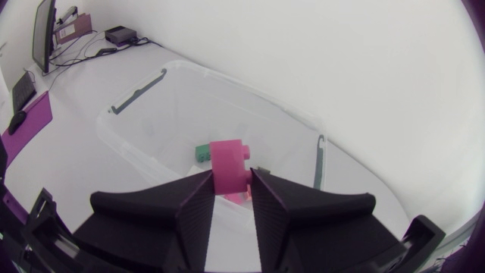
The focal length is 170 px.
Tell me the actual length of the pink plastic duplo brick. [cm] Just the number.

3.1

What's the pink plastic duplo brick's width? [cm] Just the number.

1.8

